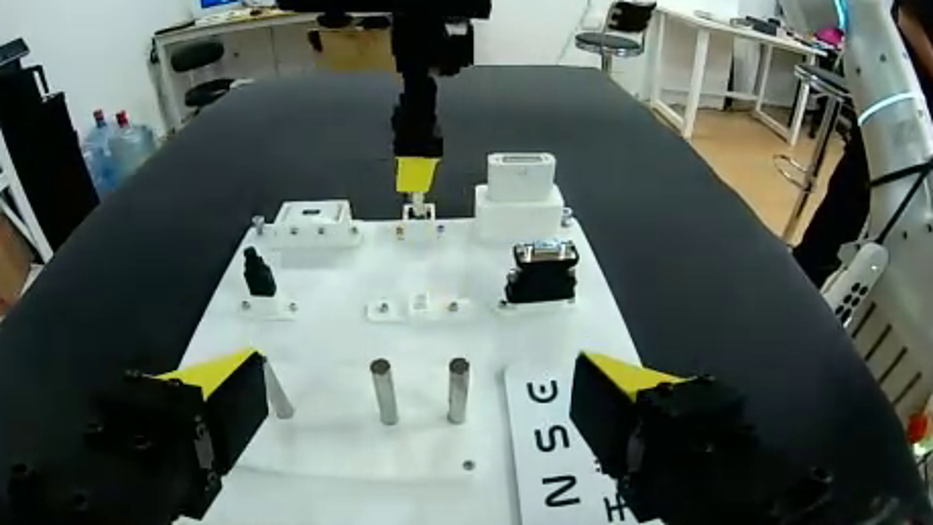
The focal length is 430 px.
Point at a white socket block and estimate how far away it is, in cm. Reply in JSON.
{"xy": [515, 176], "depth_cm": 27.3}
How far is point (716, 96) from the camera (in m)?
2.37
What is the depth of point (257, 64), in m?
2.78
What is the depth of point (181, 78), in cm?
240.2
